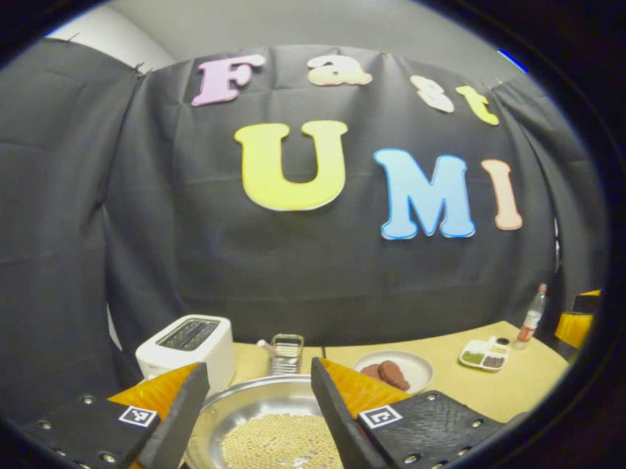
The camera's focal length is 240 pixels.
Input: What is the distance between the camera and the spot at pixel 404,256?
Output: approximately 69.7 cm
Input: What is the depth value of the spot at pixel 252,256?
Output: approximately 65.7 cm
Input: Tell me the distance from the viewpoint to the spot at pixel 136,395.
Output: approximately 6.3 cm
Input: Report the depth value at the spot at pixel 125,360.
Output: approximately 54.1 cm
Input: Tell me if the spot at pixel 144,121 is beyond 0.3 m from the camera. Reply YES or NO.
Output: YES
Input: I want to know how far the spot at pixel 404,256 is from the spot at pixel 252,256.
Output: approximately 47.3 cm
